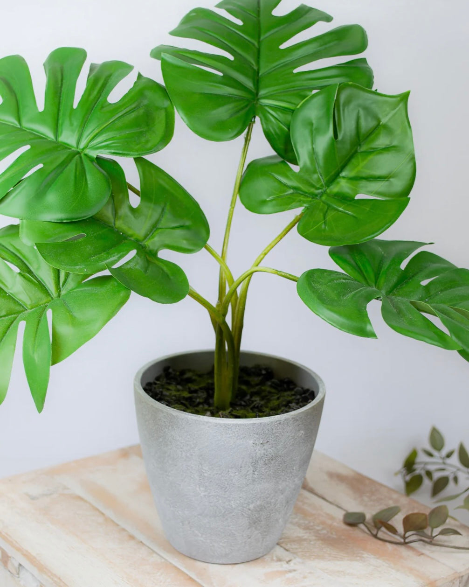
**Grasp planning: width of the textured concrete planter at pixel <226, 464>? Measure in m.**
Approx. 0.164 metres

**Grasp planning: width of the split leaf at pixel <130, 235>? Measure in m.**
Approx. 0.136 metres

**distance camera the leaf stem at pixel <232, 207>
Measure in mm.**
Approx. 845 millimetres

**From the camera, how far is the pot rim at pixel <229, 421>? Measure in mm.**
Approx. 767 millimetres

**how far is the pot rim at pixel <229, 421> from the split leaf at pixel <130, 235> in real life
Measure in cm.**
Approx. 15.8 centimetres

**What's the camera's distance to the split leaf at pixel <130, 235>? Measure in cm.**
Approx. 77.5 centimetres

